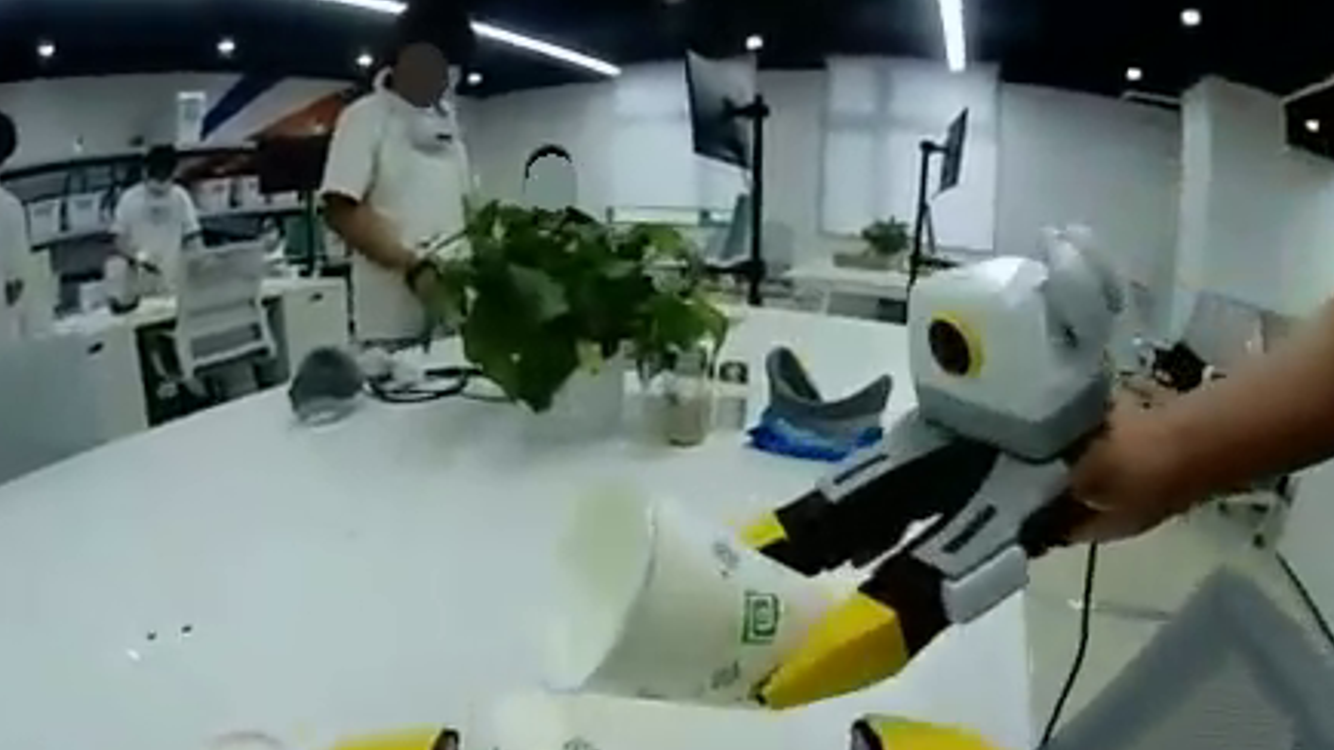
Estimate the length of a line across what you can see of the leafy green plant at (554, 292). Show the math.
Actual size ≈ 30.4 cm
Opposite edges: (463, 322), (689, 250)
Size in pixels = √((689 - 463)² + (322 - 250)²) = 237 px
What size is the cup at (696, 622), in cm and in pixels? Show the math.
Actual size ≈ 7.5 cm
Opposite edges: (567, 576), (787, 654)
Size in pixels = √((787 - 567)² + (654 - 576)²) = 233 px
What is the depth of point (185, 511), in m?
0.60
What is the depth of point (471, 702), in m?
0.39
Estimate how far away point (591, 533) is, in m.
0.21
